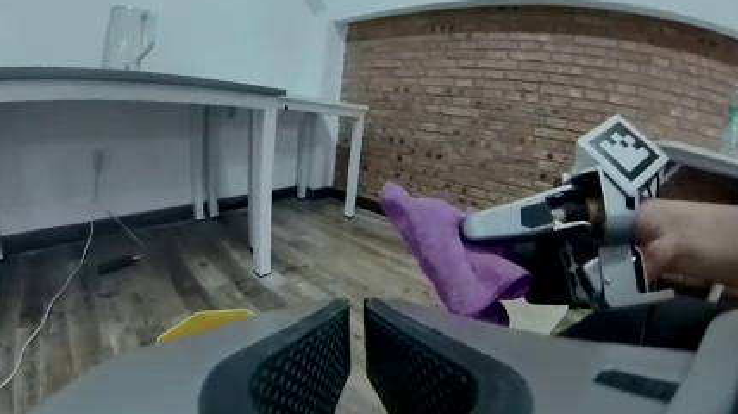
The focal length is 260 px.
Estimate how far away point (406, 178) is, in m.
1.758
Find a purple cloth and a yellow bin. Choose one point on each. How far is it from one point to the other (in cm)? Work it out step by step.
Purple cloth: pixel (469, 276), depth ≈ 18.8 cm
Yellow bin: pixel (202, 321), depth ≈ 40.7 cm
Gap in the image plane ≈ 42.5 cm
Depth gap = 40.7 - 18.8 = 21.9 cm
Straight-line distance = √(gap in the image plane² + depth gap²) = √(42.5² + 21.9²) = 47.8 cm
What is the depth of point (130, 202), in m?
1.103
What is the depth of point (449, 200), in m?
1.590
